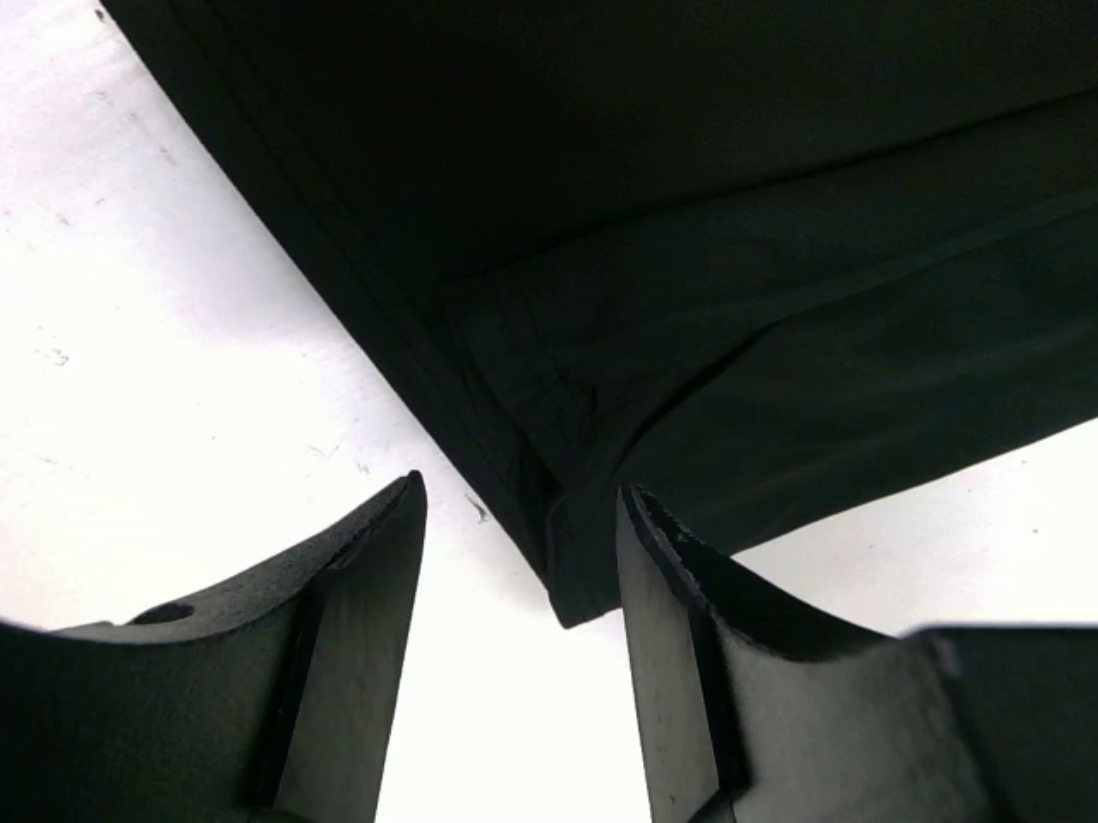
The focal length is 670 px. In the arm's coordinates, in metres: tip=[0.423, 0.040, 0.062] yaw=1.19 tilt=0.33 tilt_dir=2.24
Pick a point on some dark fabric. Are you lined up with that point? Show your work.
Dark fabric: pixel (748, 261)
Where the gripper would land: (501, 400)
Offset right in the picture ≈ 0.066 m
Offset up in the picture ≈ 0.034 m
Picture right, in the arm's axes = (cos(yaw), sin(yaw)) = (cos(1.19), sin(1.19)) = (0.372, 0.928)
Picture up, in the arm's axes = (-sin(yaw), cos(yaw)) = (-0.928, 0.372)
Move = offset right * picture right + offset up * picture up = 0.066 * (0.372, 0.928) + 0.034 * (-0.928, 0.372) = (-0.007, 0.074) m
New position = tip + move = (0.423, 0.040) + (-0.007, 0.074) = (0.416, 0.114) m
Distance to move = sqrt((-0.007)^2 + 0.074^2) = 0.074 m
Lined up (within 0.02 m)? 0.074 >= 0.02, so no
